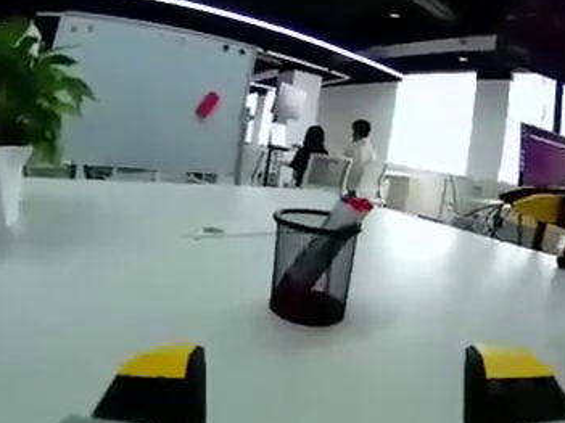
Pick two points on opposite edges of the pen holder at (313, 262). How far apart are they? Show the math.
Physical span ≈ 7.4 cm
Opposite edges: (274, 265), (351, 270)
Span in pixels = √((351 − 274)² + (270 − 265)²) = 77 px
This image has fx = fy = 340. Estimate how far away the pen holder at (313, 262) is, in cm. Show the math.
Distance = focal length × physical span / span in pixels = 340 × 7.4 / 77 = 32.7 cm
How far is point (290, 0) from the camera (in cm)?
357.0
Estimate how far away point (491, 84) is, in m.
4.472
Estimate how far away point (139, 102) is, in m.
1.159
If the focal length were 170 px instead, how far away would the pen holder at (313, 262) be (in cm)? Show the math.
Distance = focal length × physical span / span in pixels = 170 × 7.4 / 77 = 16.3 cm
